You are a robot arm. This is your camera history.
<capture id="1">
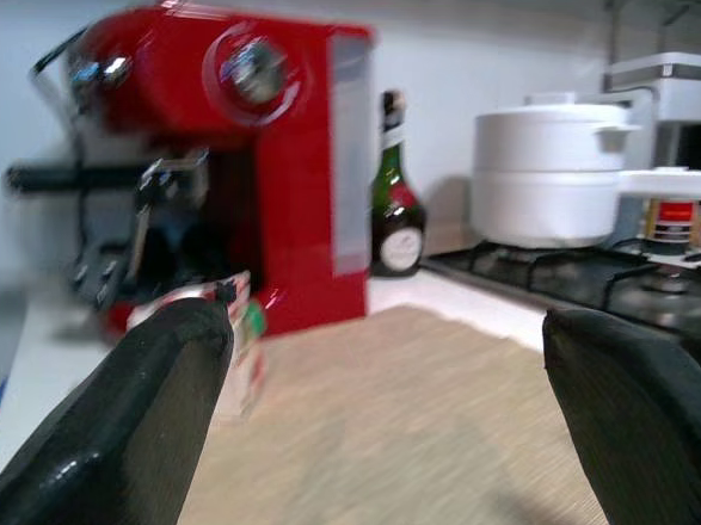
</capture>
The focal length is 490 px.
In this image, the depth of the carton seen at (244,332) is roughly 12.4 inches.
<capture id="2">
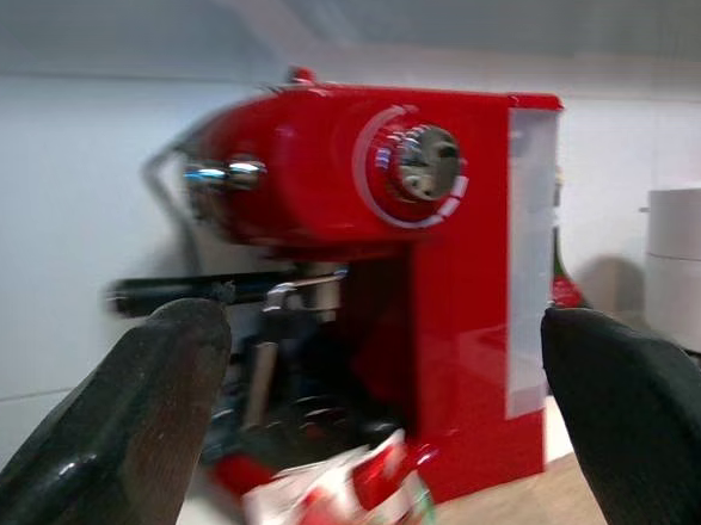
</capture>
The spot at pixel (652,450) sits 2.5 inches from the camera.
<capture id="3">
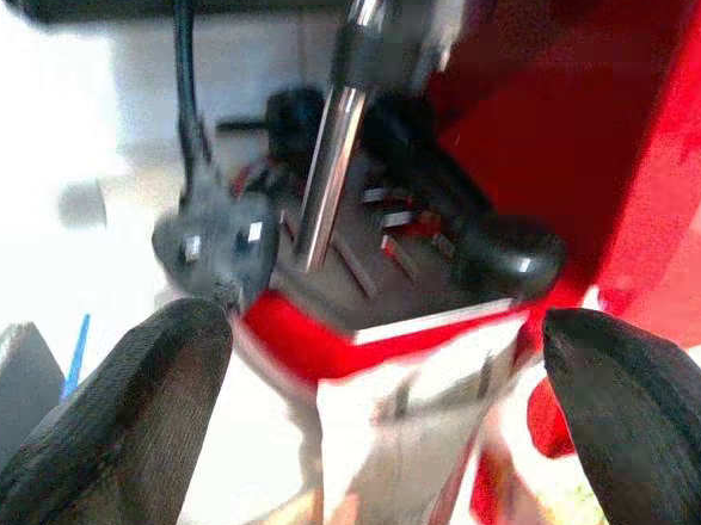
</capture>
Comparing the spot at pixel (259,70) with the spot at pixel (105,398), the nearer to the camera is the spot at pixel (105,398).
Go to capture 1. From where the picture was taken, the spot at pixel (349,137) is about 17.7 inches away.
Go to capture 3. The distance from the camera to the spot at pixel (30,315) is 13.5 inches.
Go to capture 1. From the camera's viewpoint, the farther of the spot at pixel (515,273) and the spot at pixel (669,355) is the spot at pixel (515,273).
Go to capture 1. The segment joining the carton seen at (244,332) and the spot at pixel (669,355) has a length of 10.7 inches.
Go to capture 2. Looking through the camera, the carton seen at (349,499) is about 9.7 inches away.
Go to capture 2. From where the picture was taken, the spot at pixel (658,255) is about 20.4 inches away.
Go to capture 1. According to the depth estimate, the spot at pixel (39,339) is 17.8 inches from the camera.
